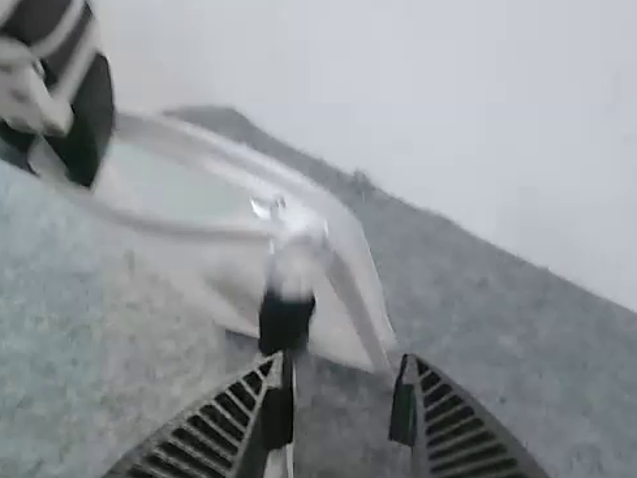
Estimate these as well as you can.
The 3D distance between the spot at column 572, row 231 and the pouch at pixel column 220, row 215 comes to 314 mm.
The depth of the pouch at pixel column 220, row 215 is 215 mm.
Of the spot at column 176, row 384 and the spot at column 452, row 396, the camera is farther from the spot at column 176, row 384.
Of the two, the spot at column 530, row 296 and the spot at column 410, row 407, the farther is the spot at column 530, row 296.
